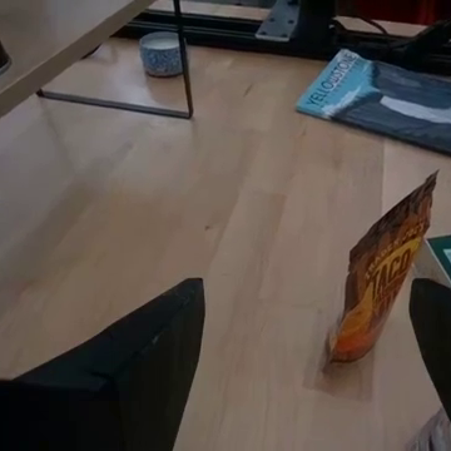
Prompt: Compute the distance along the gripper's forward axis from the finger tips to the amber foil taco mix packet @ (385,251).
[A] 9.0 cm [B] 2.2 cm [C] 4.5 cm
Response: A

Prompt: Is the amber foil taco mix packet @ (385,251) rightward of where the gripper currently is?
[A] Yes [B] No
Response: A

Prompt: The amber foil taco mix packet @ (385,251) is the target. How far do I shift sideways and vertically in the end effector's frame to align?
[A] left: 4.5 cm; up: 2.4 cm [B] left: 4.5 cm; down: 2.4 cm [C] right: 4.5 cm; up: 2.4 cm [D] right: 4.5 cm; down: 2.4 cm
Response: D

